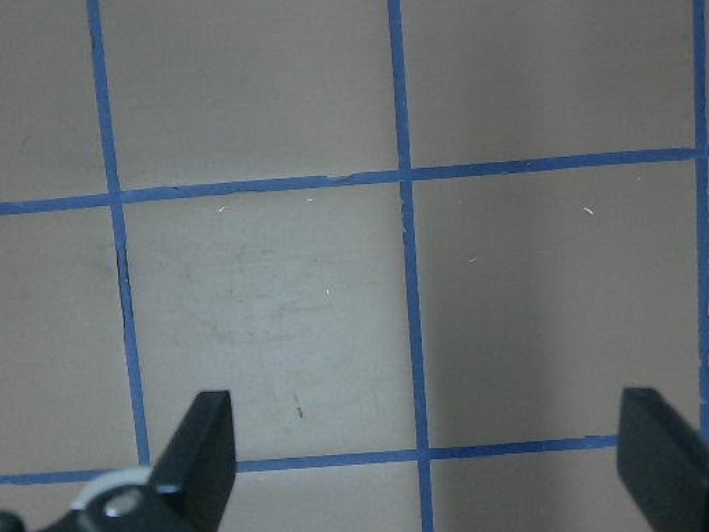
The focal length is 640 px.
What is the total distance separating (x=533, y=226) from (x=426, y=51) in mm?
166

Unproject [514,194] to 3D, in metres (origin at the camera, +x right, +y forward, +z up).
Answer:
(0.131, 0.519, 0.058)

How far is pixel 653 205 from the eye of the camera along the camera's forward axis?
515 millimetres

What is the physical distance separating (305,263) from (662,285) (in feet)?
0.973

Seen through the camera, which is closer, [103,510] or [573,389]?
[103,510]

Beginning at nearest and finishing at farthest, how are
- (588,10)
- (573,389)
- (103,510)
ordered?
(103,510) < (588,10) < (573,389)

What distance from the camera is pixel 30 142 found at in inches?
21.05

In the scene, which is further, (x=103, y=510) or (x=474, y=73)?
(x=474, y=73)

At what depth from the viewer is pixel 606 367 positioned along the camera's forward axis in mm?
535

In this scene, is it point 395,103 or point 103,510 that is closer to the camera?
point 103,510

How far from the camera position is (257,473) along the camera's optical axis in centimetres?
56.5

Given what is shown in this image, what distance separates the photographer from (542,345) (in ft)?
1.758

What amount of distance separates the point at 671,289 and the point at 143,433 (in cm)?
46.3

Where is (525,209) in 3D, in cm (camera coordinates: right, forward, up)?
(14.0, 52.1, 4.6)

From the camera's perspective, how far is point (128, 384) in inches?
22.04

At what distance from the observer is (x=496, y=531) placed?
0.561 m

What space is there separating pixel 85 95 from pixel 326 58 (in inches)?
7.81

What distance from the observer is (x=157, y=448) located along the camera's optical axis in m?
0.567

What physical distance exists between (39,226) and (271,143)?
0.678ft

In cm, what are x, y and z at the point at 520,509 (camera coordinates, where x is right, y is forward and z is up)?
(14.3, 55.7, -21.0)

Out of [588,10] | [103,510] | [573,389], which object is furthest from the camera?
[573,389]

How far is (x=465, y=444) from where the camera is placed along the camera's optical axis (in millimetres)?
552

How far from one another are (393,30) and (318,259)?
0.194m
